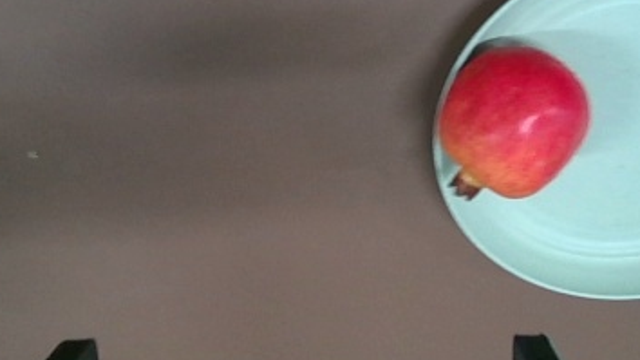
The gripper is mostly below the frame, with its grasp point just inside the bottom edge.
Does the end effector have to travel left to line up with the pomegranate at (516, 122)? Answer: Nope.
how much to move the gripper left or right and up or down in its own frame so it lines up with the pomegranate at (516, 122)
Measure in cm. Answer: right by 9.1 and up by 2.5
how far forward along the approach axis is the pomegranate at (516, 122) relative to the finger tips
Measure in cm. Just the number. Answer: 17.9
